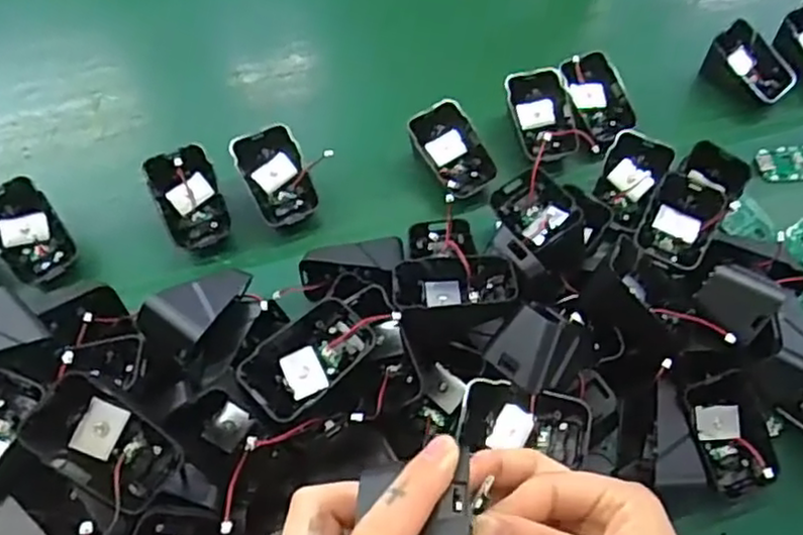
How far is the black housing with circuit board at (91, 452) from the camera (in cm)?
33.6
